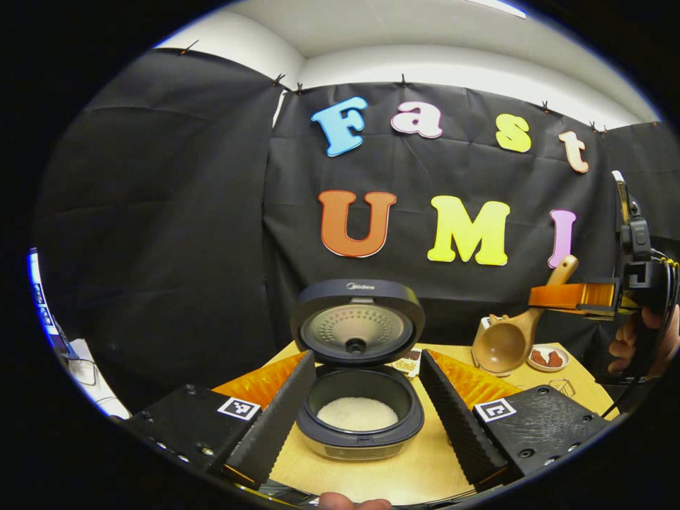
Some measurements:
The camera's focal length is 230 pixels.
<question>In terms of distance from the camera, does the spot at pixel (256, 313) exceed the spot at pixel (500, 227)? (yes/no)</question>
<answer>Yes</answer>
<question>Given 20 inches, is the spot at pixel (433, 127) nearer the camera than that? (yes/no)</question>
<answer>No</answer>
<question>How far away from the viewer does the spot at pixel (211, 175) sit?</question>
<answer>28.8 inches</answer>
<question>The spot at pixel (204, 350) — depth?</question>
<answer>28.4 inches</answer>
